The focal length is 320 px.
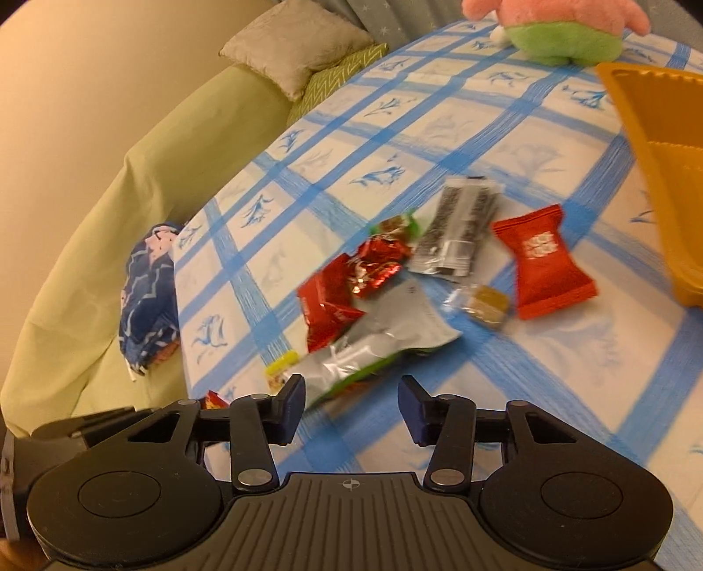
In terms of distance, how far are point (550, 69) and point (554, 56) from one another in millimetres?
21

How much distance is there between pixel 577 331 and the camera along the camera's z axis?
0.491 ft

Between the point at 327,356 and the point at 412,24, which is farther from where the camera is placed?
the point at 412,24

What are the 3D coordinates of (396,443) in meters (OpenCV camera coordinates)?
(0.026, 0.078, 0.171)

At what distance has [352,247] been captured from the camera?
269 millimetres

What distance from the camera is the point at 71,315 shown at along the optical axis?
3.695ft

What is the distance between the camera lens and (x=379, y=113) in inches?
14.81

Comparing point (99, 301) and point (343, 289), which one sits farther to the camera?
point (99, 301)

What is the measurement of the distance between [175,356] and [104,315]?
0.66m

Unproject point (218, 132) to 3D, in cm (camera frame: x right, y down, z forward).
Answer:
(-50.0, -64.9, 105.2)

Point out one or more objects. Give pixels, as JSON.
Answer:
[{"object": "orange tray", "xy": [659, 132]}]

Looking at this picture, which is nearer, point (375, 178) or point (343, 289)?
point (343, 289)

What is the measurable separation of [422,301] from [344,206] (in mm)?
145

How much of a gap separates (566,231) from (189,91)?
1502mm

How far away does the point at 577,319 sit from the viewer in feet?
0.50

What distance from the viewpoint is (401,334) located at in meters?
0.19

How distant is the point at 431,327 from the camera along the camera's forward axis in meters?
0.19

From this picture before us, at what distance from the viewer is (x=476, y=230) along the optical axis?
194 mm
